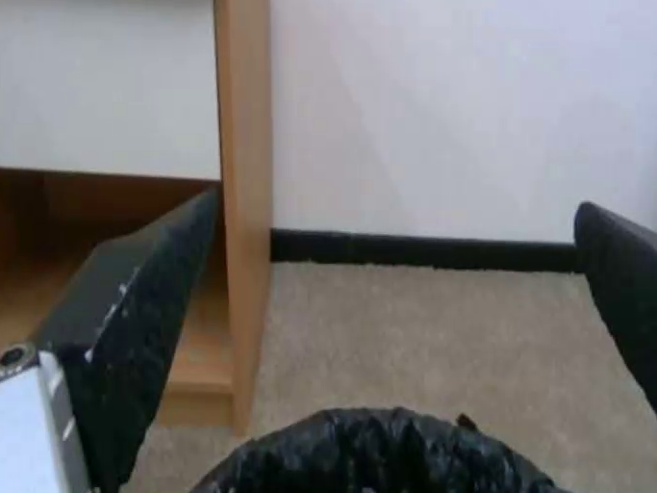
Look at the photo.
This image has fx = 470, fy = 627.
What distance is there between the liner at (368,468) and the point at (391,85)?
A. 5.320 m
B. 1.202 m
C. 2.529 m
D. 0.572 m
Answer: D
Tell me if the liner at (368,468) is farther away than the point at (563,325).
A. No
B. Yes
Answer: A
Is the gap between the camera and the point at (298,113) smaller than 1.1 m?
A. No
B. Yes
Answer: B
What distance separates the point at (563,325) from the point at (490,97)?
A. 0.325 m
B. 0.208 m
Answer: A
